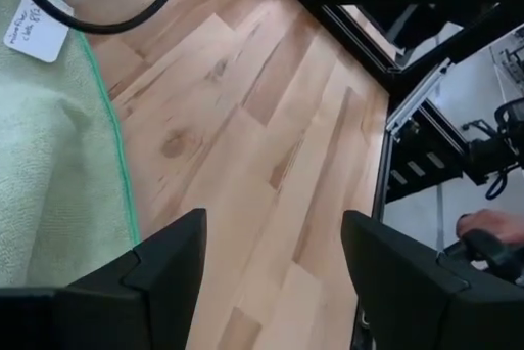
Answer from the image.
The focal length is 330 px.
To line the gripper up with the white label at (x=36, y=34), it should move 7.5 inches to the left and 2.7 inches up.
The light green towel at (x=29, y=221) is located 7.6 inches from the end effector's fingertips.
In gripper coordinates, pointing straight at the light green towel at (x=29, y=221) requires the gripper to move down.
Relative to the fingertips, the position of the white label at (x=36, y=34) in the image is higher.
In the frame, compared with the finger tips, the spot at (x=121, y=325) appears lower.
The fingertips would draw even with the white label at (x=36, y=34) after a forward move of 7.8 inches.
